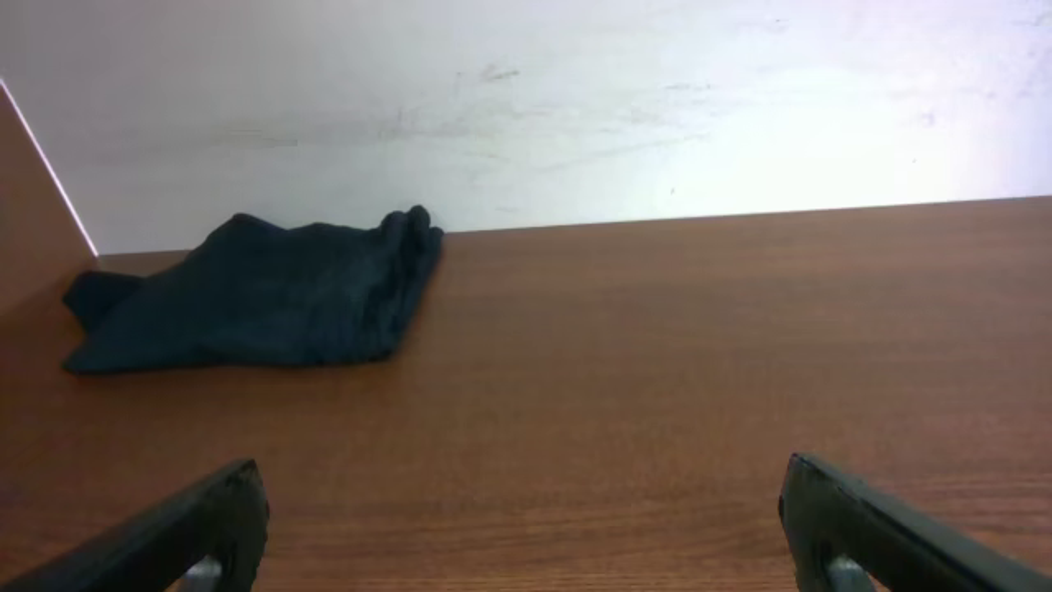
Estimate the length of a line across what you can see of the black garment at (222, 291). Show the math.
Actual size ≈ 32.1 cm
Edge pixels: (65, 299), (424, 282)
Apparent size = sqrt((424 - 65)^2 + (299 - 282)^2) = 359 px
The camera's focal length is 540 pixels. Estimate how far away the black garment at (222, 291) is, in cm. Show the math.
Distance from the camera = focal length * actual size / apparent size = 540 * 32.1 / 359 = 48.3 cm
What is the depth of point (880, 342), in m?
0.40
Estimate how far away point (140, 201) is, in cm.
63.1
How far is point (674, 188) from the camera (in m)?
0.60
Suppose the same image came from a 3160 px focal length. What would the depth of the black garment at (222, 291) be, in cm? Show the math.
Distance from the camera = focal length * actual size / apparent size = 3160 * 32.1 / 359 = 282.6 cm
